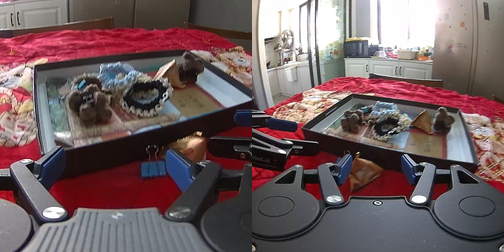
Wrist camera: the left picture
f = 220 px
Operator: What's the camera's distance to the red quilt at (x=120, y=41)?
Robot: Roughly 55 centimeters
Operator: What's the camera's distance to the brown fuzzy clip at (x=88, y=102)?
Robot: Roughly 26 centimeters
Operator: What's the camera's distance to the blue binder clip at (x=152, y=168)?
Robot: Roughly 23 centimeters
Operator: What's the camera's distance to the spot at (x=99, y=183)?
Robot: Roughly 21 centimeters
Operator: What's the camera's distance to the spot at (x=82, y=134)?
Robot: Roughly 26 centimeters
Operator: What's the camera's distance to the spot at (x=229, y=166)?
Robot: Roughly 24 centimeters
